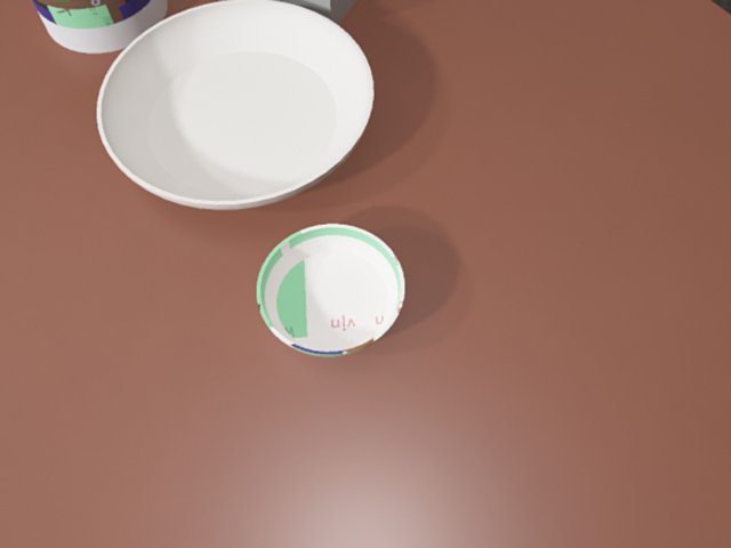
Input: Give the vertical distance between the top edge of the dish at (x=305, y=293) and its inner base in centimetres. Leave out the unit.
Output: 1.1
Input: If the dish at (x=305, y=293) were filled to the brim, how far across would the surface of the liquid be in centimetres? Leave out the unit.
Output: 5.3
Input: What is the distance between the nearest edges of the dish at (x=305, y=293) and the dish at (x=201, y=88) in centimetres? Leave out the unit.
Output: 1.7
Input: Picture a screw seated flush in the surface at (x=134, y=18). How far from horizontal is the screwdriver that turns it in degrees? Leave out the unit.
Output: 1
